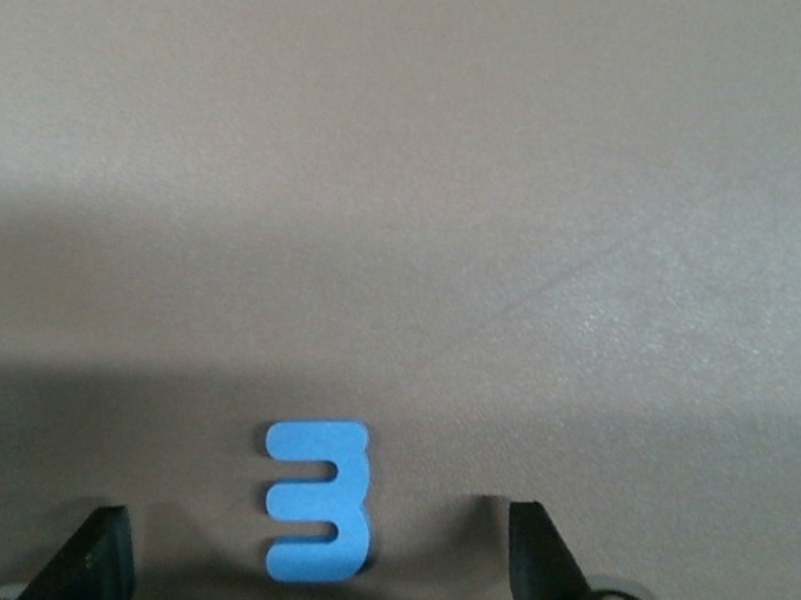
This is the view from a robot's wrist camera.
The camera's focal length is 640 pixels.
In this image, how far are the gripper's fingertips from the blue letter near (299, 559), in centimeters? 1.4
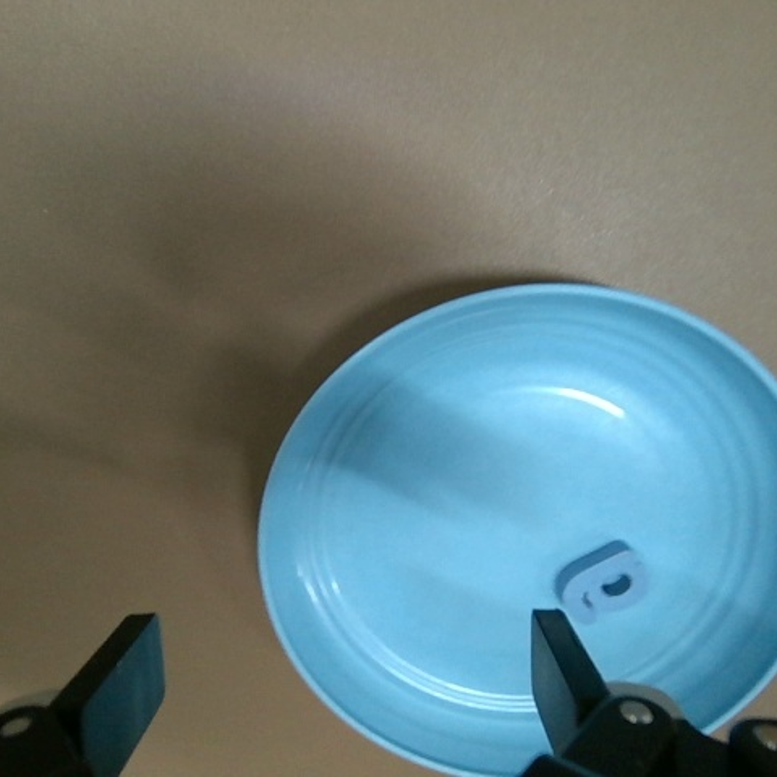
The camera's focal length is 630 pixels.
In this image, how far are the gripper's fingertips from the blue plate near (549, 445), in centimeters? 10.1
